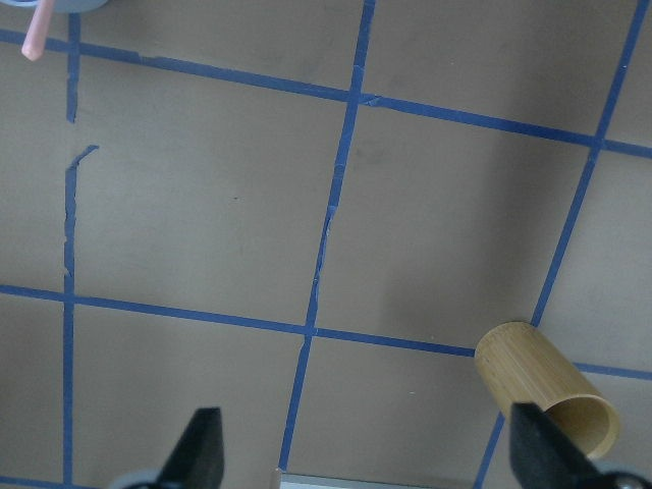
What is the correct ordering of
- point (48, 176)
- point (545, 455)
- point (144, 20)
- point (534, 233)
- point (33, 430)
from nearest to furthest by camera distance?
point (545, 455) < point (144, 20) < point (48, 176) < point (534, 233) < point (33, 430)

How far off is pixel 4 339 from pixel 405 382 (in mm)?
428

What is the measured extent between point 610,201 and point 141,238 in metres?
0.465

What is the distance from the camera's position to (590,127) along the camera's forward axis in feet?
1.467

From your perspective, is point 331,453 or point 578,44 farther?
point 331,453

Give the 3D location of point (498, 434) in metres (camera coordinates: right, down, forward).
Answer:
(0.201, 0.223, 0.557)

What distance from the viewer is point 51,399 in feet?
1.688

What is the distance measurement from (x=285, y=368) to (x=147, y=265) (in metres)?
0.181

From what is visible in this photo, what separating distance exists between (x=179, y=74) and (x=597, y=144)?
1.290 ft

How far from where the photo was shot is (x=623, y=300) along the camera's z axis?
1.667 ft

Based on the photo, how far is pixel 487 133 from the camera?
44.5 cm

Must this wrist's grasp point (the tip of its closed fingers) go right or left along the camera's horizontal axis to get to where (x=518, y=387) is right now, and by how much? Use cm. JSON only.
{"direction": "right", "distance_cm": 16.0}

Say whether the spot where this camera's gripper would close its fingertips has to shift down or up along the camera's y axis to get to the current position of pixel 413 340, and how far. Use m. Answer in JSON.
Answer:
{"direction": "down", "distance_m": 0.046}

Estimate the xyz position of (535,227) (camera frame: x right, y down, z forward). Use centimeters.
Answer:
(20.8, -1.7, 47.7)

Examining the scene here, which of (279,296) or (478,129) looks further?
(279,296)

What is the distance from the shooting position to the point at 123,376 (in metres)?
0.509

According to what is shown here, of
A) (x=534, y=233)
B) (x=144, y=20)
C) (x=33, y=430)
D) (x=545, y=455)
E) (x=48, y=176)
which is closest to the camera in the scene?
(x=545, y=455)

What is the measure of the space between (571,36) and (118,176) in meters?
0.430

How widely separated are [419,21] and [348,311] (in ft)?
0.928

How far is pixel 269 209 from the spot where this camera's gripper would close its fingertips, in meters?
0.319

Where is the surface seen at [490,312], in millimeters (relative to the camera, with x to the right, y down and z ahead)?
(173, 72, 505)

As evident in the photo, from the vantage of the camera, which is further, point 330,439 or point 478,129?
point 330,439

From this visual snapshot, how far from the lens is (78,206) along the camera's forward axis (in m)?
0.449

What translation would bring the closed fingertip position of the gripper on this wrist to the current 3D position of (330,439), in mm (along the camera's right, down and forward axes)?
(-9, 168, 388)

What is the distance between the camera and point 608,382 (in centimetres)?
54.1

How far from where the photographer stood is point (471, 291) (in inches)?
19.55

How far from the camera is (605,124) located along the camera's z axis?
447 millimetres
